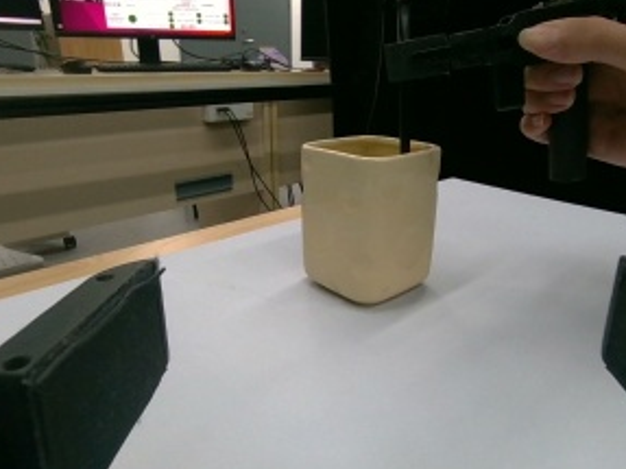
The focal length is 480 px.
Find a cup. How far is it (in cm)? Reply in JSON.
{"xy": [371, 221], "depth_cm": 31.4}
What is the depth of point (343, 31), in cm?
141.8
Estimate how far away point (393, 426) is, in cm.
23.2
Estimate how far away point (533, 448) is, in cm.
21.9
